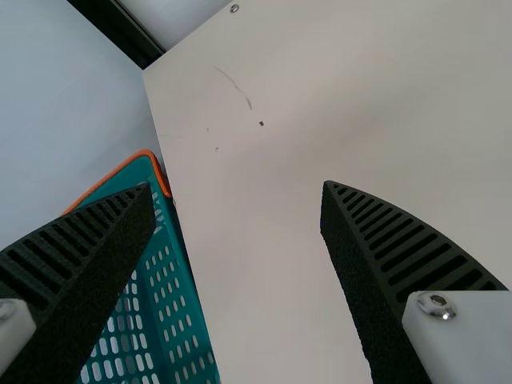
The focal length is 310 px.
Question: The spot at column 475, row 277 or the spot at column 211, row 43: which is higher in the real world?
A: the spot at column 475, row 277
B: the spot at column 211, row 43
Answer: A

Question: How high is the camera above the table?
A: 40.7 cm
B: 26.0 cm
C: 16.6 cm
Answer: B

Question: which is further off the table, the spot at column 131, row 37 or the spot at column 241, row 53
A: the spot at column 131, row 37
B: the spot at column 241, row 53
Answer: A

